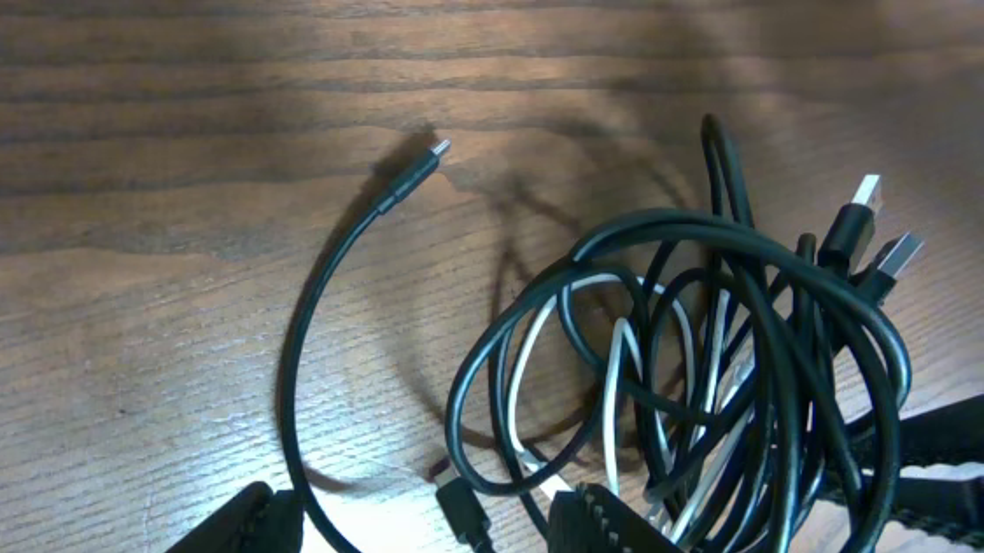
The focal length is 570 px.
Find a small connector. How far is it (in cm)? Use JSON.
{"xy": [461, 504], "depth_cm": 19.8}
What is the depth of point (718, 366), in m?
0.207
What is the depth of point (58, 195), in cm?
15.2
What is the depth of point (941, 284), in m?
0.309
